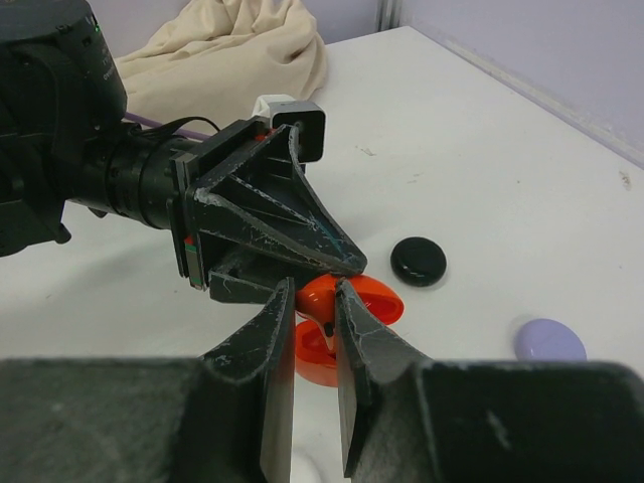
Counting the small red earbud at pixel (319, 308) and the black disc at pixel (419, 261), how many lie further right in the image than the black disc at pixel (419, 261): one or none?
none

If things can only be pushed rightward in the camera's view, which of the lilac disc at pixel (550, 340) or the small red earbud at pixel (319, 308) should be pushed to widen the gap between them?
the lilac disc

After rotating the frame by 180°, which direction from the lilac disc at pixel (550, 340), left or right, would you look to find the black disc at pixel (419, 261)?
right

